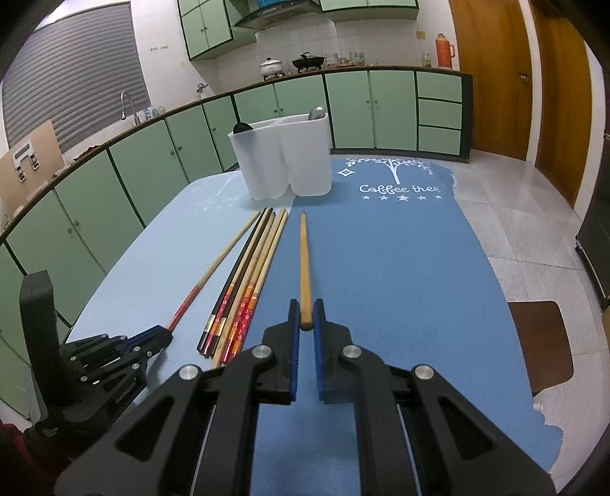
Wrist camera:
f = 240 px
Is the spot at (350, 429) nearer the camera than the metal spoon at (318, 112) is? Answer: yes
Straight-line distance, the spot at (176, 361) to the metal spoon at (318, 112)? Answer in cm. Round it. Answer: 38
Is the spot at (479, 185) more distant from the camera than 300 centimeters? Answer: no
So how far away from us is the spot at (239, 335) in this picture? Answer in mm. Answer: 192
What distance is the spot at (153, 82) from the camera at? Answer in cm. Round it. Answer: 145
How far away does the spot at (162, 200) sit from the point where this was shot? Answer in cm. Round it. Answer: 142
